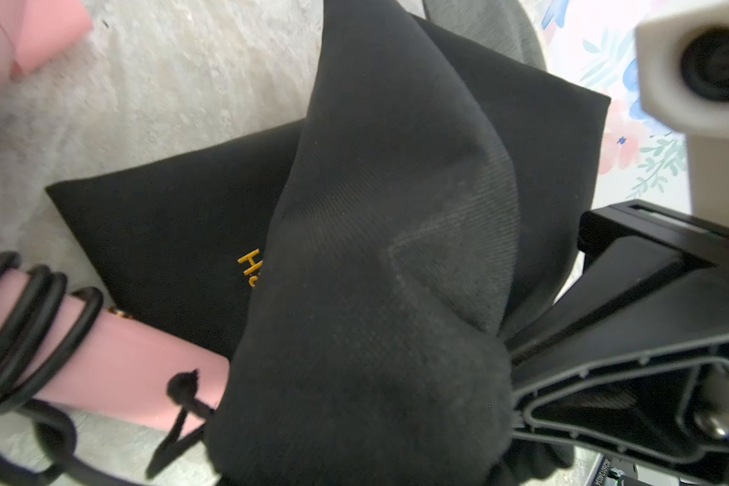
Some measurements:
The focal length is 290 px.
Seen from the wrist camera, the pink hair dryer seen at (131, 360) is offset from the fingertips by nine centimetres left.
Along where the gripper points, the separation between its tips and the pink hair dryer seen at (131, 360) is two centimetres.
